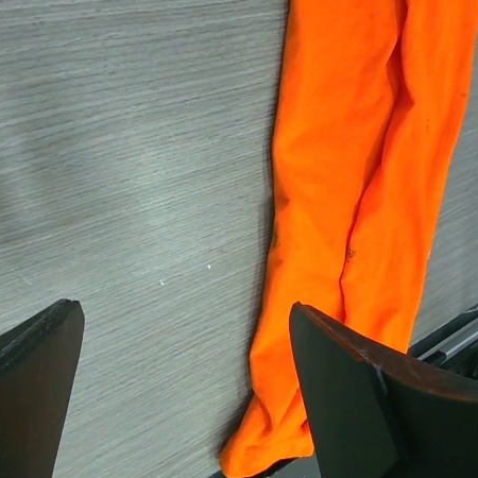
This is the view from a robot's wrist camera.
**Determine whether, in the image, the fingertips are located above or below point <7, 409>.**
In the image, the fingertips are above point <7, 409>.

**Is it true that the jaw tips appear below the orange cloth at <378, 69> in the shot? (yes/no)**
Yes.

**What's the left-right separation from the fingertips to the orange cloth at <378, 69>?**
Probably 0.134 metres to the right.

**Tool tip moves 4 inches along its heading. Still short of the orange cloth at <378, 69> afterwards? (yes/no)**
Yes.

